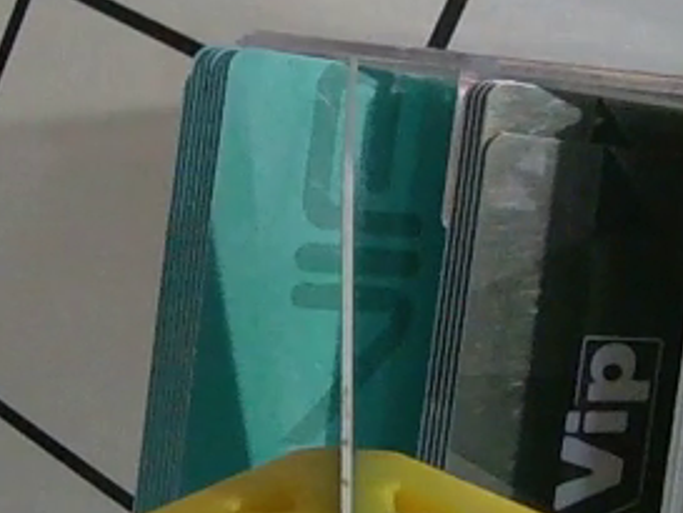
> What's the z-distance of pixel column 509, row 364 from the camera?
135 millimeters
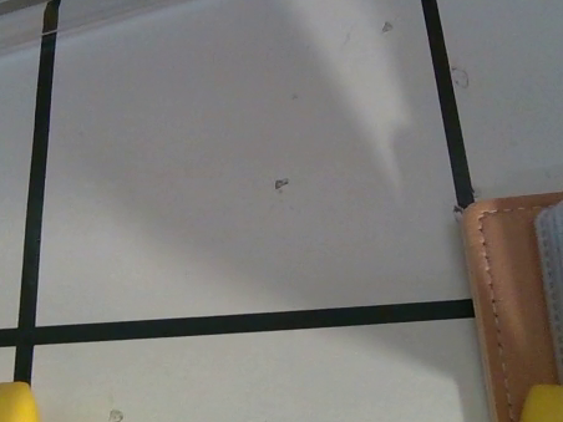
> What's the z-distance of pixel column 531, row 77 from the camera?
122 millimeters
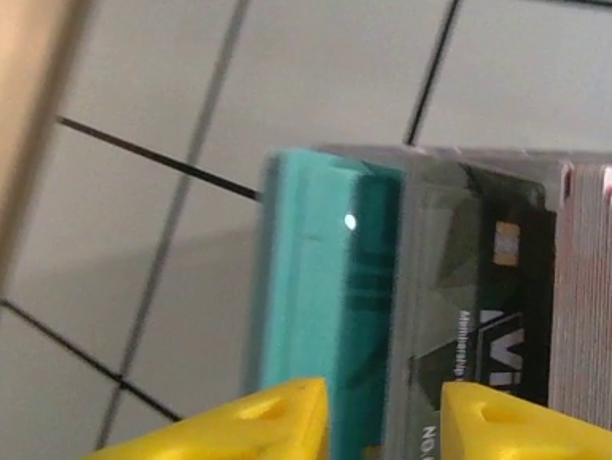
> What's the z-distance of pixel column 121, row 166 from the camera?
310 millimeters
